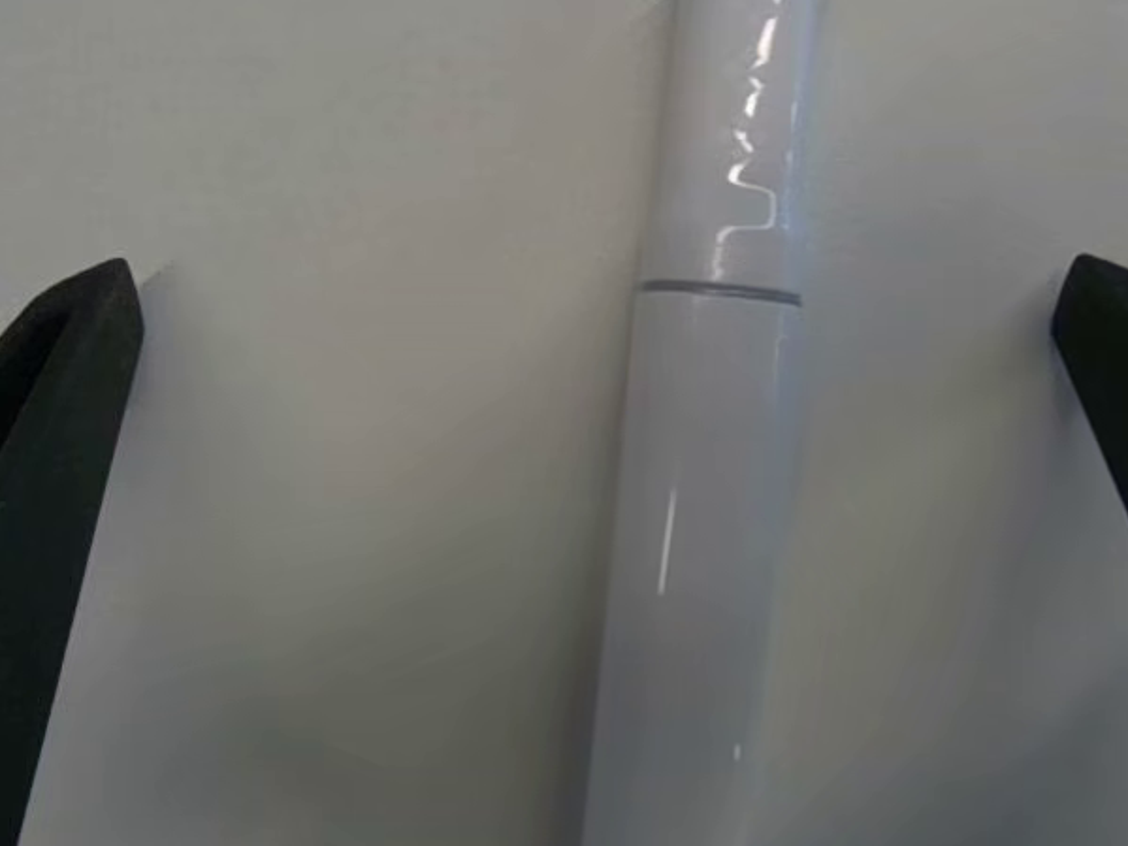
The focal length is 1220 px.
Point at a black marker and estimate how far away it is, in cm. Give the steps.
Pixel: (703, 487)
Opposite edges: (617, 451), (793, 469)
Apparent size = sqrt((793 - 617)^2 + (469 - 451)^2) = 177 px
Physical size: about 1.8 cm
Depth = focal length * physical size / apparent size = 1220 * 1.8 / 177 = 12.4 cm
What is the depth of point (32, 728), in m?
0.090
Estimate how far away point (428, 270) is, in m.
0.131
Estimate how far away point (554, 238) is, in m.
0.131
